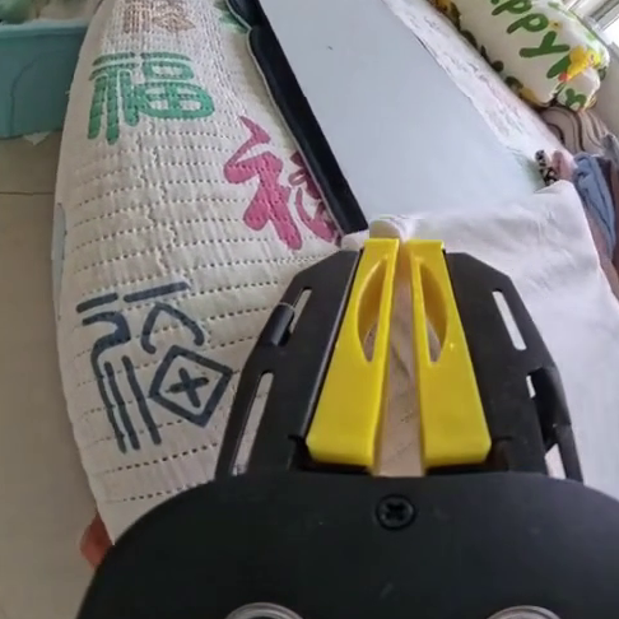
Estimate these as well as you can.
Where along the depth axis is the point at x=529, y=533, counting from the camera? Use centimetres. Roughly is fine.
~4 centimetres.

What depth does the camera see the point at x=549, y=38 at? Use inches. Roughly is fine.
~38 inches.

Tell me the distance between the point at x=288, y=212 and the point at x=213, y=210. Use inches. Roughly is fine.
~2 inches.

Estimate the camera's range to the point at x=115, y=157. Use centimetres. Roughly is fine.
~20 centimetres.

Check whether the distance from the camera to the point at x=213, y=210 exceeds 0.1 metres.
Yes.

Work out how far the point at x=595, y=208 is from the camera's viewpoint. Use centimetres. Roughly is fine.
~57 centimetres.

